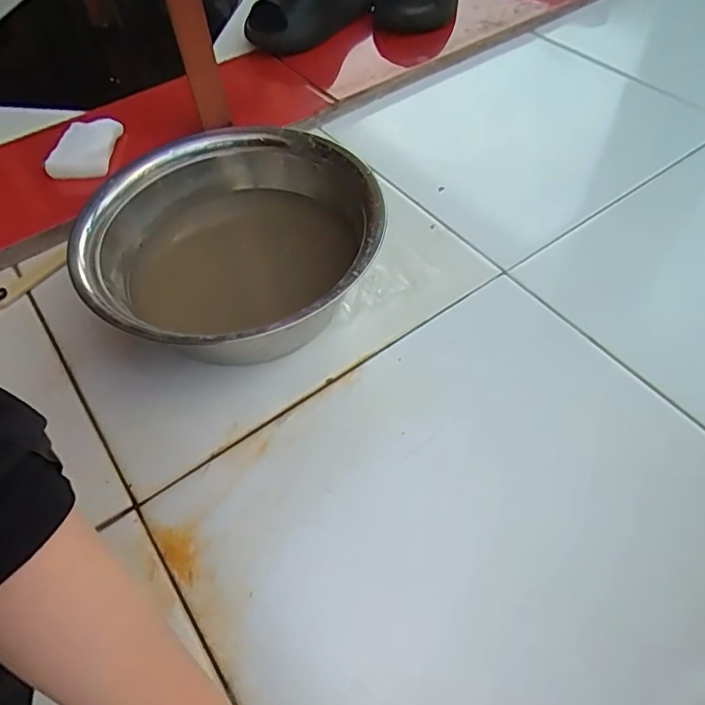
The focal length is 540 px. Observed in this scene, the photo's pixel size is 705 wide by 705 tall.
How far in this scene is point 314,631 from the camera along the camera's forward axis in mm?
374

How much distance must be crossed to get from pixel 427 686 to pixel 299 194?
0.453 metres

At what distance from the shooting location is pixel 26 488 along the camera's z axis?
0.244 metres

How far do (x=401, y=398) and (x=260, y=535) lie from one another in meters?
0.162

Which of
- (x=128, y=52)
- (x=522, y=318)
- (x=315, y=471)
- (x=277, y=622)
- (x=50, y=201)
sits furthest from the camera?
(x=50, y=201)

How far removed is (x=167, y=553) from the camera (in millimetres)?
402

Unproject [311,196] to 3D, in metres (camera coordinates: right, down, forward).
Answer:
(-0.043, -0.163, 0.567)

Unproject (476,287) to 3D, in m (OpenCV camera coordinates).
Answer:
(0.122, -0.064, 0.535)

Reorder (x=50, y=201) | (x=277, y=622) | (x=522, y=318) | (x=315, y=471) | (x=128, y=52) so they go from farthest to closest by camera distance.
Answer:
1. (x=50, y=201)
2. (x=128, y=52)
3. (x=522, y=318)
4. (x=315, y=471)
5. (x=277, y=622)

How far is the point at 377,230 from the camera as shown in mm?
453

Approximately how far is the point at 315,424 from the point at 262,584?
13.1 centimetres

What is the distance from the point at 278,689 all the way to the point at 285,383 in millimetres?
228

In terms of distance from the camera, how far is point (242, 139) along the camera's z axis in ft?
1.801

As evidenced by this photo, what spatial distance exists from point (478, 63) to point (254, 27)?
33.4 cm

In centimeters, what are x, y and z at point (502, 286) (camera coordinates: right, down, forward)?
(14.9, -6.5, 54.1)

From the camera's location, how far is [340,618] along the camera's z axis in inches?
14.93

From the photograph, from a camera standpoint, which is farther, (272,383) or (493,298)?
(493,298)

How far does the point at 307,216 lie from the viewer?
0.578m

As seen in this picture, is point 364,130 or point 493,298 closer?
point 493,298

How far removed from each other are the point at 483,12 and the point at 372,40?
0.168 meters

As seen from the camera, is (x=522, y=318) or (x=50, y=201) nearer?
(x=522, y=318)

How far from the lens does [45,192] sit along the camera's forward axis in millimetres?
1294

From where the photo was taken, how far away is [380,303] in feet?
1.712
